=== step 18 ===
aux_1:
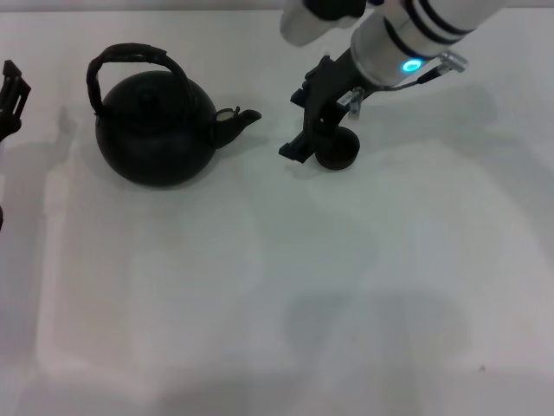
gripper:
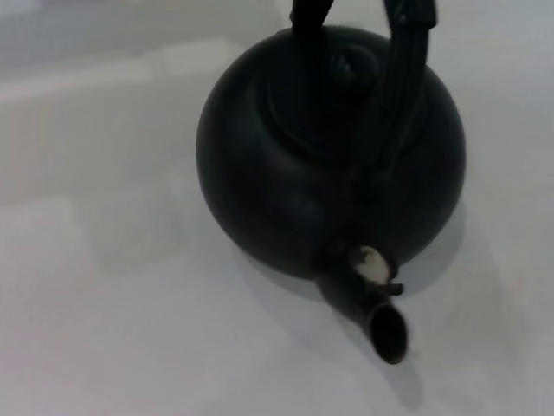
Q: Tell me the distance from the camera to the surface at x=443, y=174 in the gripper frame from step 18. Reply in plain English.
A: It's 0.220 m away.
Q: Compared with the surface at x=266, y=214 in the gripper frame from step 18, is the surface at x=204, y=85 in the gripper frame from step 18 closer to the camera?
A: no
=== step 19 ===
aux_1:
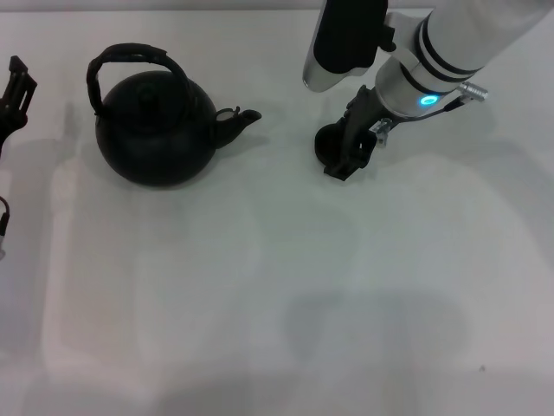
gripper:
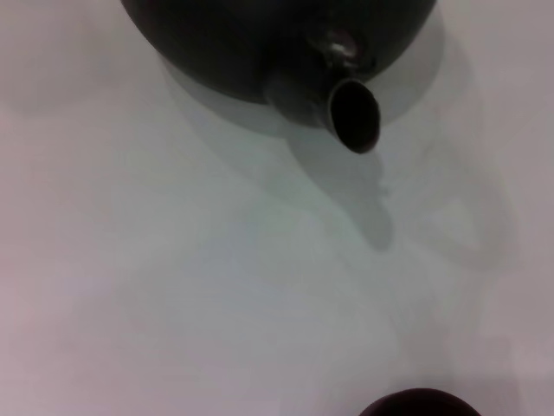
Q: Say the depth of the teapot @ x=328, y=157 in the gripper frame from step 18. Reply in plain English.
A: Depth: 0.200 m.
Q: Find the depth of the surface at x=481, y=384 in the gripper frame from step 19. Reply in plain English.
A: Estimated at 0.191 m.
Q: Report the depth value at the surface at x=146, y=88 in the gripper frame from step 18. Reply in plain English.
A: Around 0.312 m.
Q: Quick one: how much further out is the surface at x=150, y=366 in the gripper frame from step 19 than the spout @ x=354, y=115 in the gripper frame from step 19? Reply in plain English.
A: Looks like 0.041 m.
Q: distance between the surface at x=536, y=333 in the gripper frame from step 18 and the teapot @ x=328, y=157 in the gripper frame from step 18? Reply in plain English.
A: Somewhere around 0.147 m.
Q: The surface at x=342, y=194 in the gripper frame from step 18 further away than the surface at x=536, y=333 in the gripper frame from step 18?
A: no
